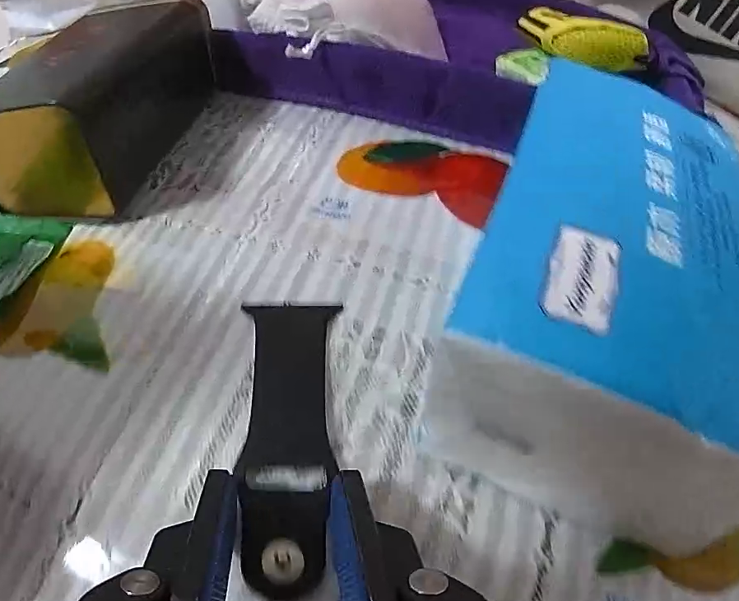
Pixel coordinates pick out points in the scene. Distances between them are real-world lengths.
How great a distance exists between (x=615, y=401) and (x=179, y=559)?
8.5 centimetres

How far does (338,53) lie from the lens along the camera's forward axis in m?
0.23

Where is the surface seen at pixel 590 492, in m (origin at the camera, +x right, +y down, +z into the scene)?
(0.055, 0.044, 0.108)

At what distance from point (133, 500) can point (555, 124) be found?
0.17m

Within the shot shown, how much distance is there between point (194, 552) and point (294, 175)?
167 mm

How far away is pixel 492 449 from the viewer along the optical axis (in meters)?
0.12

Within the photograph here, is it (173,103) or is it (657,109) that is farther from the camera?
(173,103)

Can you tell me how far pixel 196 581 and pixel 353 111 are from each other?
22.6cm

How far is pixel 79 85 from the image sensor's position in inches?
6.10

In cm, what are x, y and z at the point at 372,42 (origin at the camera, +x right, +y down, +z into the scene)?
(0.6, -13.1, 23.5)

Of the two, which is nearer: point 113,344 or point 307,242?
point 113,344

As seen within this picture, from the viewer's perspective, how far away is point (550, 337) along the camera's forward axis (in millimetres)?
92

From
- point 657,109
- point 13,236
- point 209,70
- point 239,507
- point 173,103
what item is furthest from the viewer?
point 209,70

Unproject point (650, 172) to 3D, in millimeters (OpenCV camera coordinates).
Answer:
(81, -38, 126)

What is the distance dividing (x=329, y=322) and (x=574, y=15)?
1.089 ft

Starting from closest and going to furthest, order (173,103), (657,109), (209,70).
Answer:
(657,109) → (173,103) → (209,70)

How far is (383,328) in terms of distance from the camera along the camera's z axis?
16.2 cm

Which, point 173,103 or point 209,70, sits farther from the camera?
point 209,70

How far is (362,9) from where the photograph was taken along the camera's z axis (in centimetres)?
24.2

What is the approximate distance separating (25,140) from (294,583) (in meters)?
0.19

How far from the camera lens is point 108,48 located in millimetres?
174

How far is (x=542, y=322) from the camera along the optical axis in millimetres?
94

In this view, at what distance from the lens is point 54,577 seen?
10.1cm
